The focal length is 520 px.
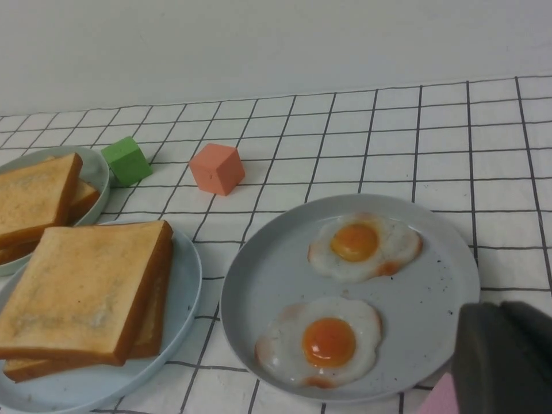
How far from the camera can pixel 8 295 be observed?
0.458 meters

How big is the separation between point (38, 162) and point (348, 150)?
0.359m

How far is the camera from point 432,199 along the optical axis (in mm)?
441

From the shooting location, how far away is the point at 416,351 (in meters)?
0.339

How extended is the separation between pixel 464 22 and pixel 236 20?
0.238 m

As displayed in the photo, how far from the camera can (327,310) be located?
1.223ft

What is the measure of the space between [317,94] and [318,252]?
0.851 ft

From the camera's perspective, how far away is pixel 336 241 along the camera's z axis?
41.7 centimetres

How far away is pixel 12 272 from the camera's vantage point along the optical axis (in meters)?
0.492

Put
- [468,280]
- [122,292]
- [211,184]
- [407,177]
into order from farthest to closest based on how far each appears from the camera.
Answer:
[211,184], [407,177], [122,292], [468,280]

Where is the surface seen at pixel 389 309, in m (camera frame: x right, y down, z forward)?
(0.081, 0.073, 0.368)

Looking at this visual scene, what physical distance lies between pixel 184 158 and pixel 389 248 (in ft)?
0.894

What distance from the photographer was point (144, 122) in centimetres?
66.3

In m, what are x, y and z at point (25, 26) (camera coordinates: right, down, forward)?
(-0.304, -0.219, 0.649)

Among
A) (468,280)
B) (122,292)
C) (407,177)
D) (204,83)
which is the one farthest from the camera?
(204,83)

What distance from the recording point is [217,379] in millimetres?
363

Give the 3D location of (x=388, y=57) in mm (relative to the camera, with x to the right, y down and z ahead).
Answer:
(122, -162, 565)

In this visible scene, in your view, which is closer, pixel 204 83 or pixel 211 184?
pixel 211 184

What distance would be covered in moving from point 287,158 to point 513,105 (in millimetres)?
228

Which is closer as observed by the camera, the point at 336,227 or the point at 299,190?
the point at 336,227

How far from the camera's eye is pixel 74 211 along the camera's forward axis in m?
0.530

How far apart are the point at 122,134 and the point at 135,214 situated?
16.6 centimetres

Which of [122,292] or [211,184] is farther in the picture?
[211,184]
